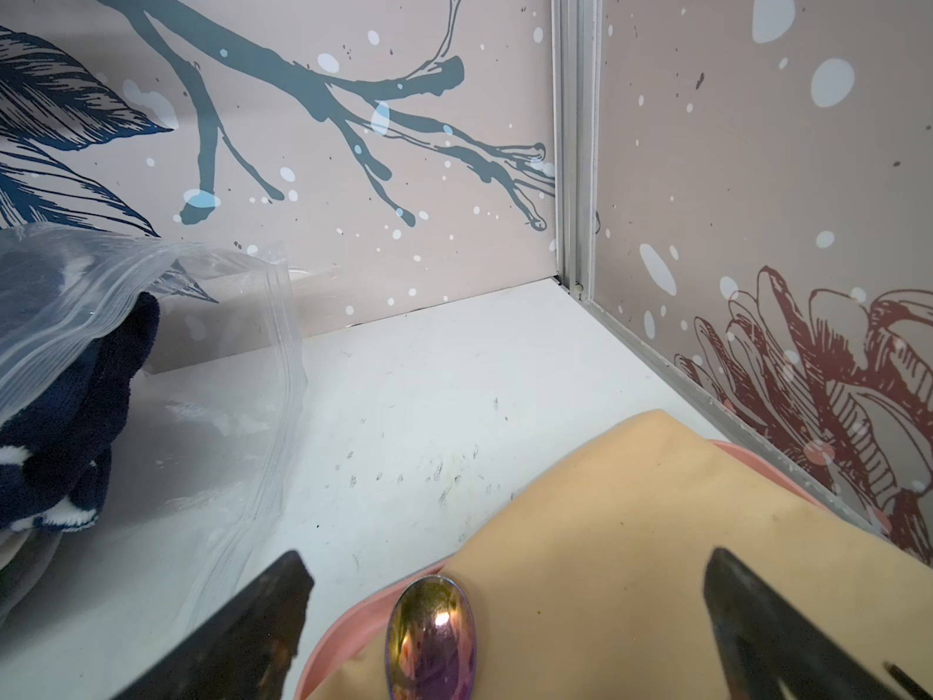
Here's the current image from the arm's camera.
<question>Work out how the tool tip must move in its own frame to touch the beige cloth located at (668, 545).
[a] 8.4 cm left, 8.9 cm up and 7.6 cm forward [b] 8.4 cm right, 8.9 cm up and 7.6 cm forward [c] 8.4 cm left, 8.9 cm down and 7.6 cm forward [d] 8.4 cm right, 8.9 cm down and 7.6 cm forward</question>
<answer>d</answer>
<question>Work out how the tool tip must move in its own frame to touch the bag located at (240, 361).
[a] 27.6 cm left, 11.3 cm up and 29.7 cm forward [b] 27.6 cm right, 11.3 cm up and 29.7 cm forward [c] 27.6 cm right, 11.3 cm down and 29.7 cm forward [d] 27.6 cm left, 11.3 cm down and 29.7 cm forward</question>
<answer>d</answer>
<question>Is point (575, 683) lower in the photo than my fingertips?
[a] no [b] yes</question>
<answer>b</answer>
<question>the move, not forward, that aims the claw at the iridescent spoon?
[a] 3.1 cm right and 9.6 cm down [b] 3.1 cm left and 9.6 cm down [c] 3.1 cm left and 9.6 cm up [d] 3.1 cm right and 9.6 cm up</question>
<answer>b</answer>
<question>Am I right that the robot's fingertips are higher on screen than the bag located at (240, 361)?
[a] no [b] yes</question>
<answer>a</answer>
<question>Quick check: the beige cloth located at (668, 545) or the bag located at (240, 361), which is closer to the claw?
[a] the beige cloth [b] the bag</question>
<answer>a</answer>
